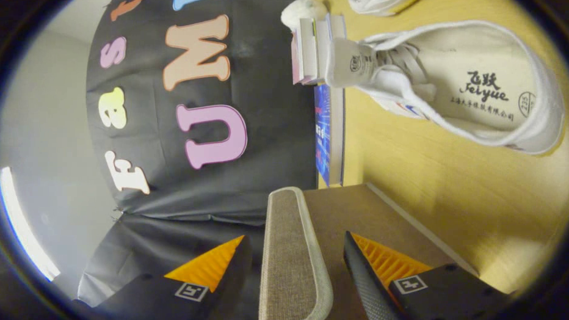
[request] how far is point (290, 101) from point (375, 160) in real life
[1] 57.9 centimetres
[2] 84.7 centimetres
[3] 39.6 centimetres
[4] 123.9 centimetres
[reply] 1
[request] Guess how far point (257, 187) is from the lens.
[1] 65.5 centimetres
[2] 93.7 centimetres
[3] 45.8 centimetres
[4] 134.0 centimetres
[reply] 2
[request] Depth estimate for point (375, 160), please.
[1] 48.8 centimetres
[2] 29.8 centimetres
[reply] 2
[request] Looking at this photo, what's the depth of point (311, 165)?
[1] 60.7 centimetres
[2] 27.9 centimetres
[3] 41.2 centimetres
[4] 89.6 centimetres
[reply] 4
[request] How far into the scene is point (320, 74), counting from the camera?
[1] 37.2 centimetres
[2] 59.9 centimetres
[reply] 1
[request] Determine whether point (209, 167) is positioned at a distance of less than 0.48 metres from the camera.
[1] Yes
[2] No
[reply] 2
